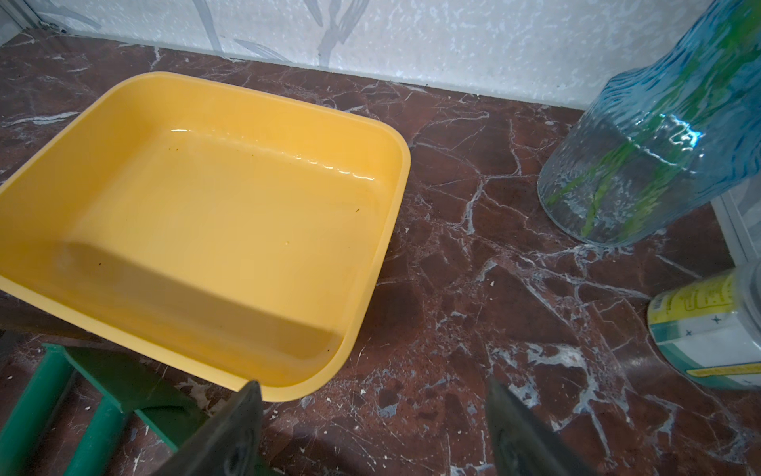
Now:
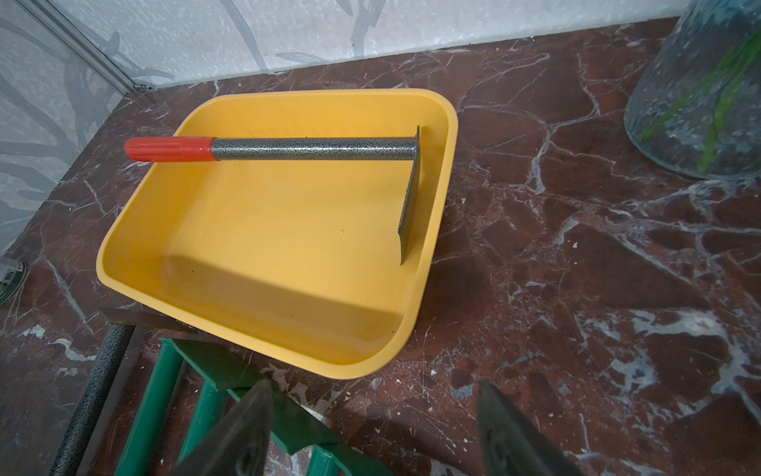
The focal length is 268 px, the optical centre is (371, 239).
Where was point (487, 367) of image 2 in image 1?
[411, 387]
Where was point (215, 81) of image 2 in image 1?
[156, 48]
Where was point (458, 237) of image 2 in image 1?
[398, 263]
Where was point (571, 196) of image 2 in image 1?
[493, 241]
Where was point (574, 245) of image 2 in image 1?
[492, 283]
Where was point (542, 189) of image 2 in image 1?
[472, 231]
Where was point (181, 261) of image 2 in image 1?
[85, 251]
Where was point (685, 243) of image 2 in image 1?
[567, 291]
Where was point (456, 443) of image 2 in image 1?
[376, 460]
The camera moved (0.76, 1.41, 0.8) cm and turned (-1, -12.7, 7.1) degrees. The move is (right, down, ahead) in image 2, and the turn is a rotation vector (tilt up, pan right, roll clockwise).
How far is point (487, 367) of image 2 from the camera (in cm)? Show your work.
In image 1: (411, 387)
Lens distortion: small, but non-square pixels can throw off triangulation
Estimated depth ≈ 21.5 cm
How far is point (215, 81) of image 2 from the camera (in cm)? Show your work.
In image 1: (156, 48)
Lens distortion: small, but non-square pixels can throw off triangulation
Estimated depth ≈ 52.6 cm
